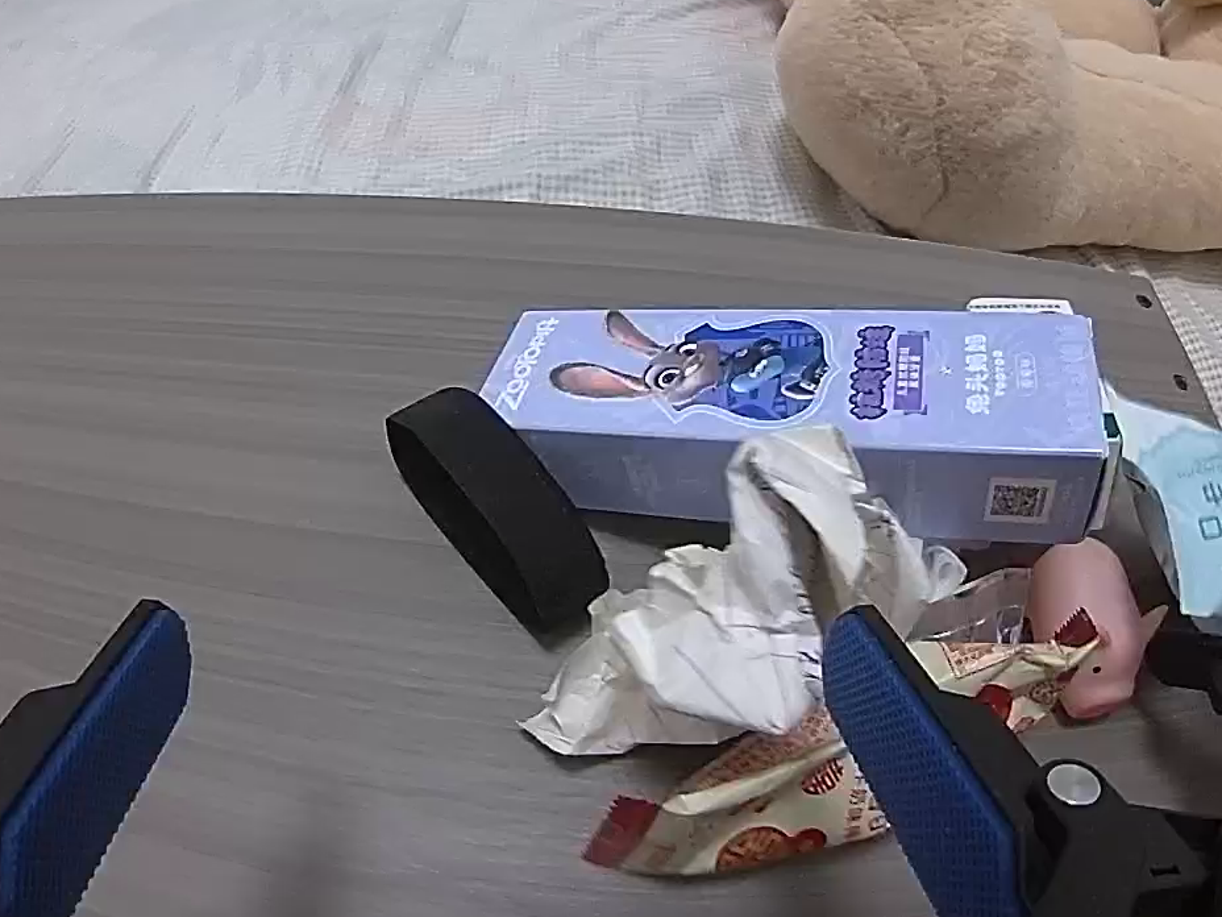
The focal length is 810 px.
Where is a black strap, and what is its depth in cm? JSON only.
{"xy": [474, 476], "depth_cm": 18.5}
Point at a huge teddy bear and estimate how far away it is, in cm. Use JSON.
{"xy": [985, 88], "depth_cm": 32.0}
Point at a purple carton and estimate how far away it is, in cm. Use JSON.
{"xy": [971, 422], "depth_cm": 14.5}
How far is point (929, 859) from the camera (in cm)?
7.2
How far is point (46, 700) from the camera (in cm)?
8.1
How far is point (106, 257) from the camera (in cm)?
29.5
